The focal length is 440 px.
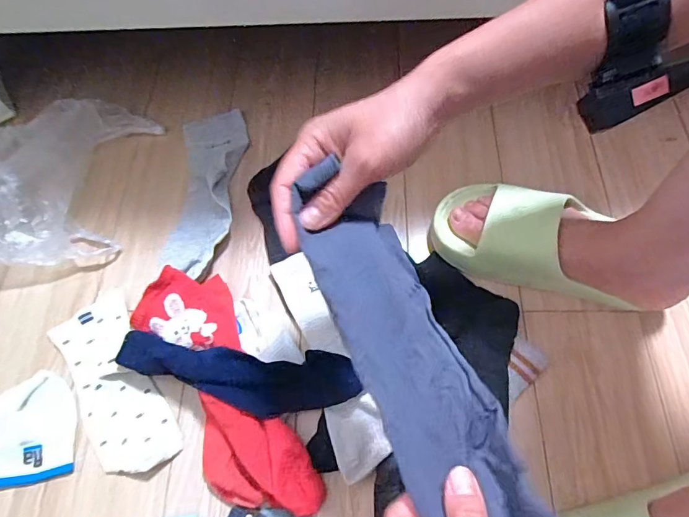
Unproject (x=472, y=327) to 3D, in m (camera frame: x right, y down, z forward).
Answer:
(0.137, 0.074, 0.470)

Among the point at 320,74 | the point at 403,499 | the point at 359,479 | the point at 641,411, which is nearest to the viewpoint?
the point at 403,499

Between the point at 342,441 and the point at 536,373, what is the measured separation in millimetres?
215

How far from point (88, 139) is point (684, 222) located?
66.4 centimetres

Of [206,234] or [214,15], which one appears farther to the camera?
[206,234]

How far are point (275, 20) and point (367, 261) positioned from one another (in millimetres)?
312

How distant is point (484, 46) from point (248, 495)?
1.382 feet

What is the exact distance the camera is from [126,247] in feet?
1.76

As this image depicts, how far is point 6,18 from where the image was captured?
0.45 m

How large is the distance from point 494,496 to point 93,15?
564 mm

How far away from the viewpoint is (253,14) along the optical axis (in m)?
0.46

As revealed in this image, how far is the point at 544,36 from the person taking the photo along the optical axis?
289 millimetres

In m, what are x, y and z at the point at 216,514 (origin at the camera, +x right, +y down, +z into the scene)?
(-0.122, 0.243, 0.417)

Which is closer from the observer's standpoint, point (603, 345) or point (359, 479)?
point (359, 479)

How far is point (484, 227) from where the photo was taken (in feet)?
1.57

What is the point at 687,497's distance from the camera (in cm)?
35.2

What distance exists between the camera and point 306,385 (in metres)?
0.43

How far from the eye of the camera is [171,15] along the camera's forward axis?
1.503 feet

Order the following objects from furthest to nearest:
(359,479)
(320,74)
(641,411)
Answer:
(320,74), (641,411), (359,479)

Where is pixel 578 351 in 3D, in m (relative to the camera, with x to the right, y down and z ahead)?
(0.252, 0.100, 0.473)

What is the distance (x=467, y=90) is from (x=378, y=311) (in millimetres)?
162

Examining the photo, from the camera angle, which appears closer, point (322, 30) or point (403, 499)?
point (403, 499)

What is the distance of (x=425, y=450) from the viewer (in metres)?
0.27
